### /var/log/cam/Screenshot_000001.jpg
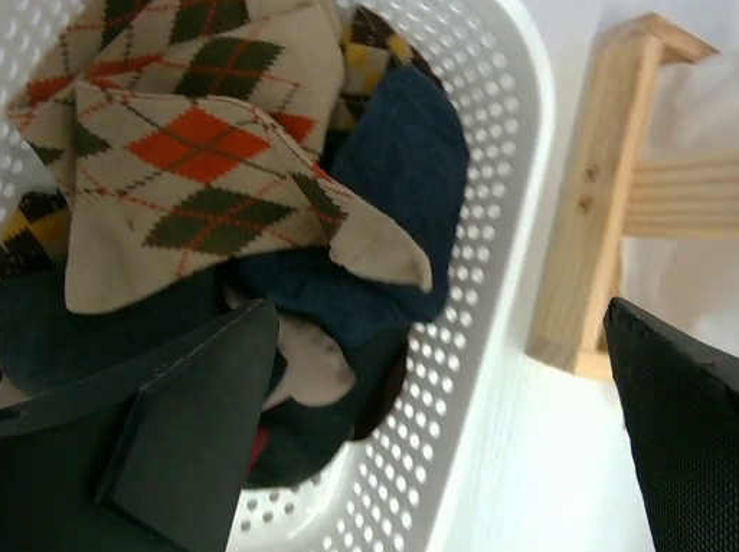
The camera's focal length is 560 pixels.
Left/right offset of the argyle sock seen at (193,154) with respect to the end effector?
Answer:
For the argyle sock seen at (193,154): 10.0 cm left.
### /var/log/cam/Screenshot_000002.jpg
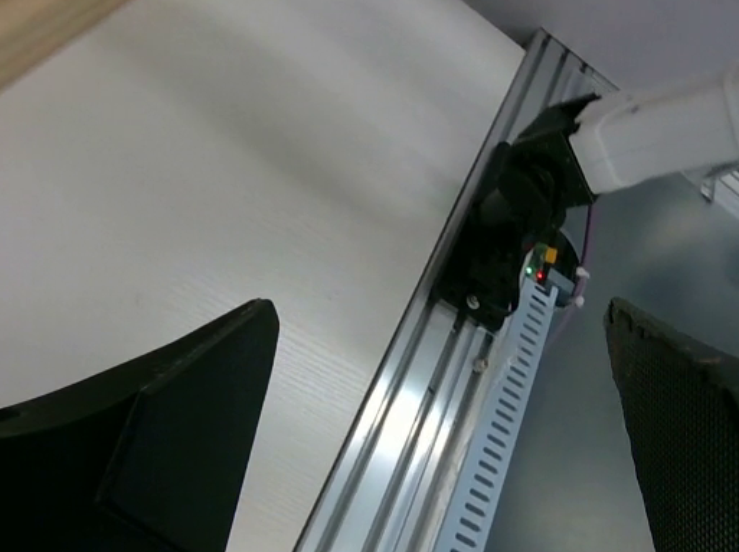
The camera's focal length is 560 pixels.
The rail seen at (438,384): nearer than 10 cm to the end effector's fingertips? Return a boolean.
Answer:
False
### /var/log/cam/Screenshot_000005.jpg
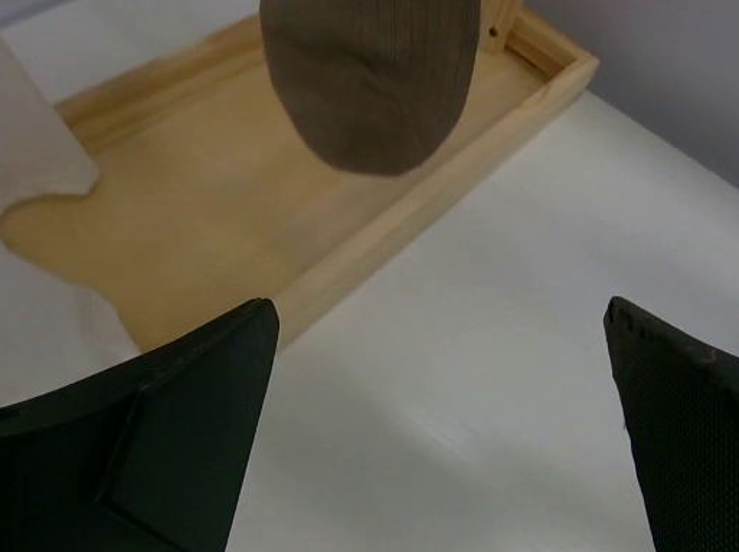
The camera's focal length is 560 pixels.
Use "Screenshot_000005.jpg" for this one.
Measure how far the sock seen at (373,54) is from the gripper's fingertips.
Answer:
The fingertips are 9.2 cm from the sock seen at (373,54).
